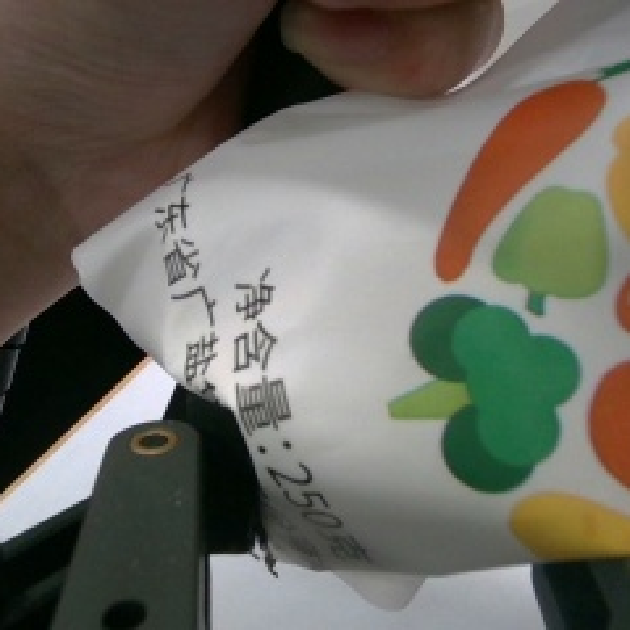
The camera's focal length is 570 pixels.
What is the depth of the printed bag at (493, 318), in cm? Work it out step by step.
Real size ≈ 5.6 cm
Edge pixels: (457, 97), (534, 561)
Size in pixels = sqrt((534 - 457)^2 + (561 - 97)^2) = 470 px
Depth = focal length * real size / size in pixels = 570 * 5.6 / 470 = 6.8 cm
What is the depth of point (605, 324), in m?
0.06
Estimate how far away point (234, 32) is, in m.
0.10
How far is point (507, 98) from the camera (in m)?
0.07
